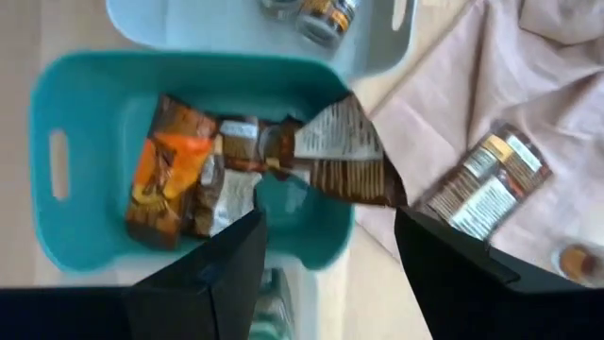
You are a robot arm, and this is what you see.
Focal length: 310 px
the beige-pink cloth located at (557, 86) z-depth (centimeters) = 27.3
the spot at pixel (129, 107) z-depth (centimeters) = 26.3
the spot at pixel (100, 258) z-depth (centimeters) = 21.3
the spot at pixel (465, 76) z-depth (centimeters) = 28.8
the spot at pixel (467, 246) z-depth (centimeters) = 7.3
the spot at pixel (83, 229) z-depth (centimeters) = 21.7
